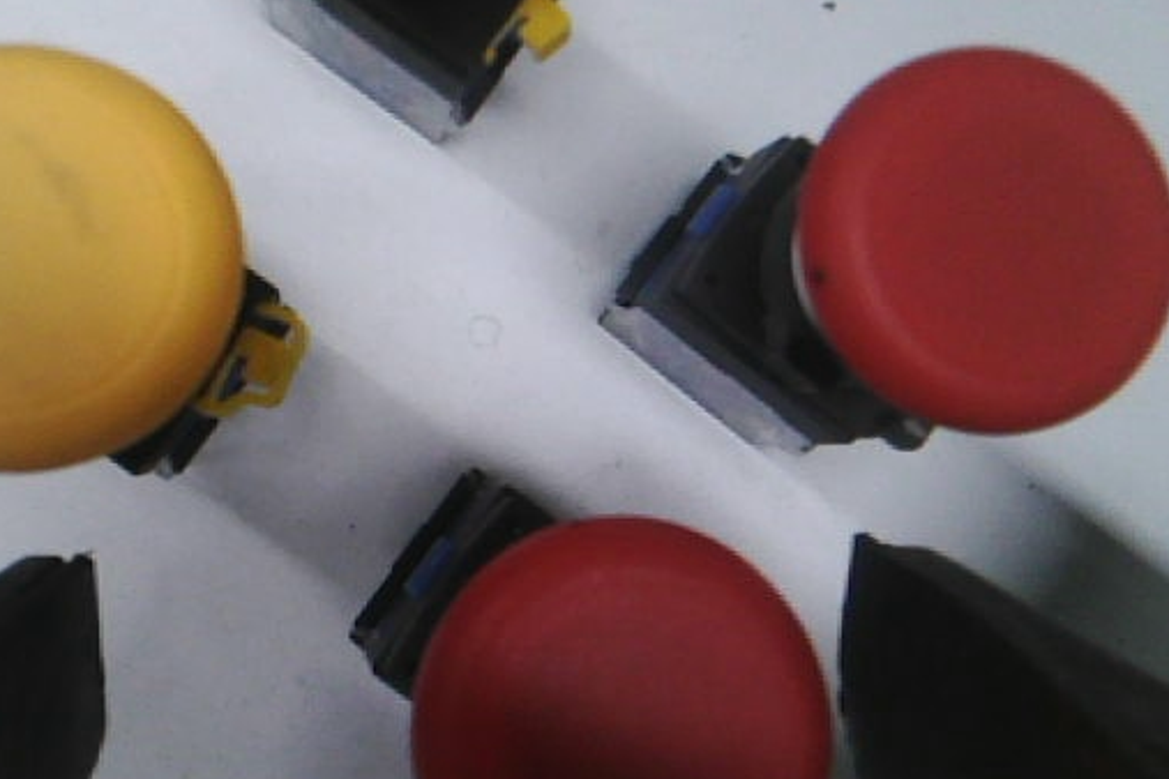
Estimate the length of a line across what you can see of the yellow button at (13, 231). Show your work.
Real size ≈ 3.7 cm
Edges: (13, 47), (13, 469)
Apparent size = 469 - 47 = 422 px
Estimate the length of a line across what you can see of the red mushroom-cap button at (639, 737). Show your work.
Real size ≈ 3.8 cm
Edges: (413, 737), (828, 737)
Apparent size = 828 - 413 = 415 px
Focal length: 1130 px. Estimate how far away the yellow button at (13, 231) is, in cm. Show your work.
Depth = focal length * real size / apparent size = 1130 * 3.7 / 422 = 9.9 cm
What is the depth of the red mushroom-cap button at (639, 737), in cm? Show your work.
Depth = focal length * real size / apparent size = 1130 * 3.8 / 415 = 10.3 cm
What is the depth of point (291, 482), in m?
0.172
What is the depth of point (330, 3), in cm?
15.1
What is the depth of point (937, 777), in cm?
9.1
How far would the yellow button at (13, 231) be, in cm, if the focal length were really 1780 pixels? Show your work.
Depth = focal length * real size / apparent size = 1780 * 3.7 / 422 = 15.6 cm
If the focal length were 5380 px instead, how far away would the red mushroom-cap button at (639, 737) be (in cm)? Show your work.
Depth = focal length * real size / apparent size = 5380 * 3.8 / 415 = 49.3 cm
